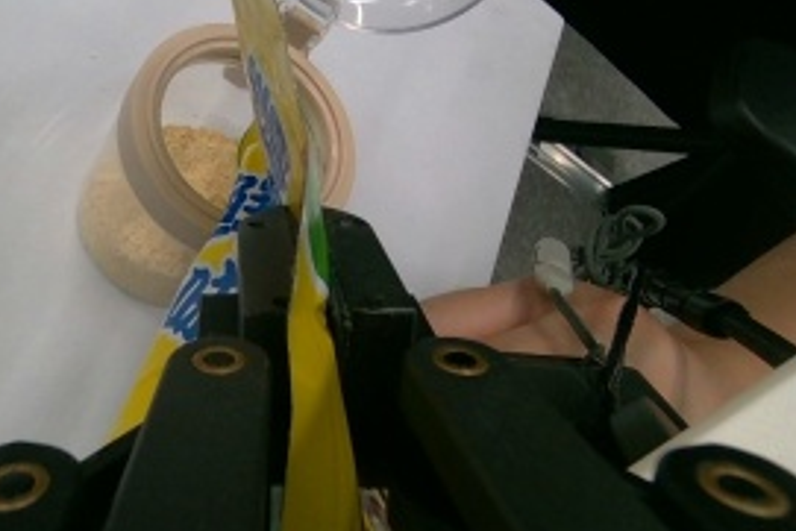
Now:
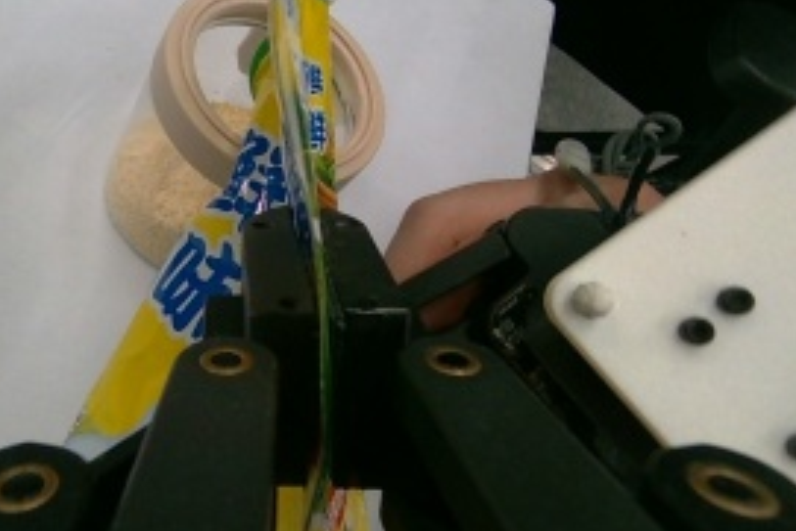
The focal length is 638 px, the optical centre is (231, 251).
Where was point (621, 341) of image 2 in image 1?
hidden
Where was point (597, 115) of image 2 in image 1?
[613, 104]
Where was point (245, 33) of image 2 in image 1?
[222, 72]
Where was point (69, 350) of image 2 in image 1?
[30, 372]
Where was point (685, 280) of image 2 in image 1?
hidden
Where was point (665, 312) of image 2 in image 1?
hidden
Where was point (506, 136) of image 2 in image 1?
[496, 160]
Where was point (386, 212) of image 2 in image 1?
hidden
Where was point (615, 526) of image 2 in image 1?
on the gripper
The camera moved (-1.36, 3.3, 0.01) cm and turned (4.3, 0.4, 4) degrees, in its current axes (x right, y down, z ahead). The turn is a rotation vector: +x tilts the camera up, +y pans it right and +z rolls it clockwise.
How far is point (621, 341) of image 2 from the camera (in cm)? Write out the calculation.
In image 1: hidden, so can't triangulate
Estimated depth ≈ 9.7 cm
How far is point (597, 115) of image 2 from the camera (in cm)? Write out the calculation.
In image 1: (613, 104)
Lens distortion: small
Corrected for the turn = (613, 104) rotated by (-4.3, -0.4, -4) degrees = (592, 129)
Parallax in y = 129 − 115 = 14 px
Pixels from centre = 129 − 251 = -122 px
Depth = (focal length × move down − pixels from centre × move ahead) / parallax = (638 × 3.3 − (-122) × 0.01) / 14 = (2105.4 − (-1.22)) / 14 = 2106.62 / 14 = 150.5 cm
